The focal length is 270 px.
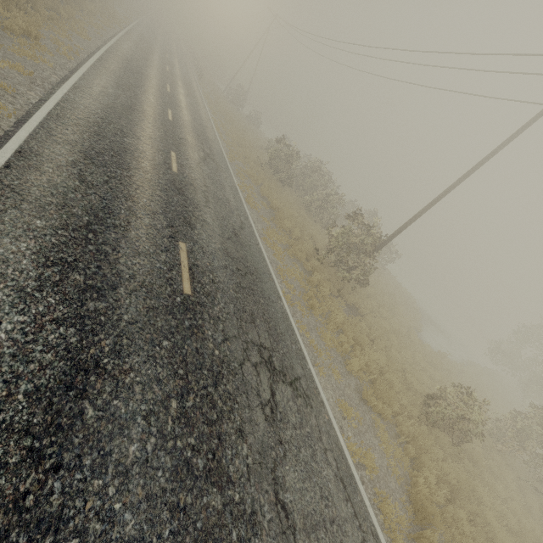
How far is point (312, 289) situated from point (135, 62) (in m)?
18.3

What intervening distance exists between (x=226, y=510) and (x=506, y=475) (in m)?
13.2

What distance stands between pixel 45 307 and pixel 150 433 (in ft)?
7.51

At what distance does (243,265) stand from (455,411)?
920cm

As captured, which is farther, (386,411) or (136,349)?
(386,411)

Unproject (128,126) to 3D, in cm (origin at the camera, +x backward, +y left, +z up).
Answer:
(-976, 514, 520)

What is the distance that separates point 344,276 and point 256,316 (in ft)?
26.2

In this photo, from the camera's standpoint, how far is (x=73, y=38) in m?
13.1

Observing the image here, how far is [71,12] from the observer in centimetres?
1451

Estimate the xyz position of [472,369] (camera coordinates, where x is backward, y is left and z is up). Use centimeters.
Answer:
(-2286, -1689, -825)

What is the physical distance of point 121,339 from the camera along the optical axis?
13.8 ft

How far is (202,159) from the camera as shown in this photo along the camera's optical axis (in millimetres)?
12836

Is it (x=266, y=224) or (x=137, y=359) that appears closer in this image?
(x=137, y=359)

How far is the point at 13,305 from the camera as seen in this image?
11.8 ft

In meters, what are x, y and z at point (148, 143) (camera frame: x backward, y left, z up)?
(-9.89, 4.47, 4.65)

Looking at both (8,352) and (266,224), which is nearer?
(8,352)

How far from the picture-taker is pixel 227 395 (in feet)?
15.7

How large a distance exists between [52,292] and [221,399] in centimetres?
311

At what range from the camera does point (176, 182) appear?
30.2 feet

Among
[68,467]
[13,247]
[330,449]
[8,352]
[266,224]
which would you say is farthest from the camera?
[266,224]

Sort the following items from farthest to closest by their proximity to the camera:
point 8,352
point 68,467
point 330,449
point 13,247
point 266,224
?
point 266,224, point 330,449, point 13,247, point 8,352, point 68,467

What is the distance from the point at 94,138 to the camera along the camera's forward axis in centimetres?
774

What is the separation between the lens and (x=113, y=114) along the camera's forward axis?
380 inches
